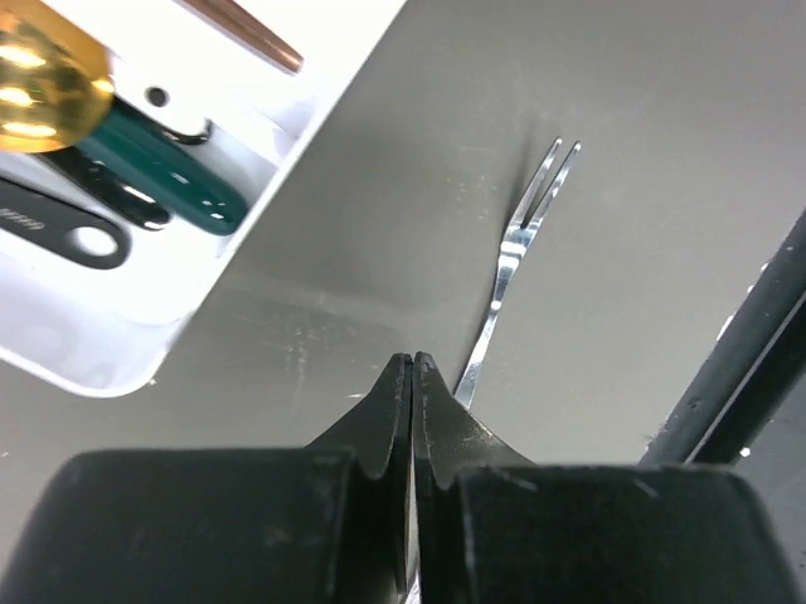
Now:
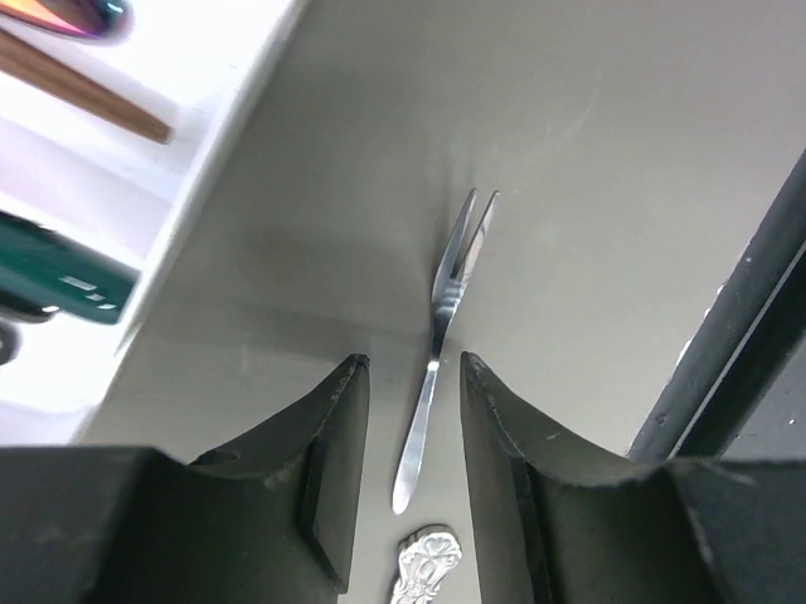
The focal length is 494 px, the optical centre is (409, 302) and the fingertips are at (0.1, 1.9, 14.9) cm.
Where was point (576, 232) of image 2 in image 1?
[638, 196]
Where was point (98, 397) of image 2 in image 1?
[191, 311]
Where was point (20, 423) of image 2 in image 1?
[126, 335]
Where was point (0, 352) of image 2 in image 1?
[116, 256]
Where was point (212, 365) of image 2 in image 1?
[293, 293]
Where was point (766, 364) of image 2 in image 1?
[802, 351]
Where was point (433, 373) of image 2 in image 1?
[492, 319]
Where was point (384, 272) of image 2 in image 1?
[463, 215]
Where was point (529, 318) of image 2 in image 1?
[586, 275]
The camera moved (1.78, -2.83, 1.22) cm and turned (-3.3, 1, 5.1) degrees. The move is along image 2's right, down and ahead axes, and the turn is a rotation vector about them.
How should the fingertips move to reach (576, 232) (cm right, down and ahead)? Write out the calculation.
Same point in image 1: (638, 196)
Lens distortion: small
With the camera's turn undone = (638, 196) rotated by (3.3, -1, -5.1) degrees = (619, 147)
Parallax in y = 147 - 232 = -85 px
Pixels from centre = 147 - 302 = -155 px
Depth = (focal length * move down - pixels from centre * move ahead) / parallax = (494 * (-2.83) - (-155) * 1.22) / (-85) = (-1398.02 - (-189.1)) / (-85) = -1208.92 / (-85) = 14.2 cm
Right of the camera = (x - centre x) * depth / focal length = (576 - 409) * 14.2 / 494 = 4.8 cm
Down from the camera = (y - centre y) * depth / focal length = (232 - 302) * 14.2 / 494 = -2.0 cm
Offset = (right, down, depth) - fingertips = (4.8, -2.0, 14.2) - (0.1, 1.9, 14.9) = (4.7, -3.9, -0.7) cm
Between the fingers? no
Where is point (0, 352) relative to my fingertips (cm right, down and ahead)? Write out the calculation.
Same point in image 1: (116, 256)
Lens distortion: small
With the camera's turn undone = (116, 256) rotated by (3.3, -1, -5.1) degrees = (98, 254)
Parallax in x = 98 - 0 = 98 px
Pixels from centre = 98 - 409 = -311 px
Depth = (focal length * move right - pixels from centre * move ahead) / parallax = (494 * 1.78 - (-311) * 1.22) / 98 = (879.32 - (-379.42)) / 98 = 1258.74 / 98 = 12.8 cm
Right of the camera = (x - centre x) * depth / focal length = (0 - 409) * 12.8 / 494 = -10.6 cm
Down from the camera = (y - centre y) * depth / focal length = (352 - 302) * 12.8 / 494 = 1.3 cm
Offset = (right, down, depth) - fingertips = (-10.6, 1.3, 12.8) - (0.1, 1.9, 14.9) = (-10.7, -0.6, -2.1) cm
Between the fingers? no
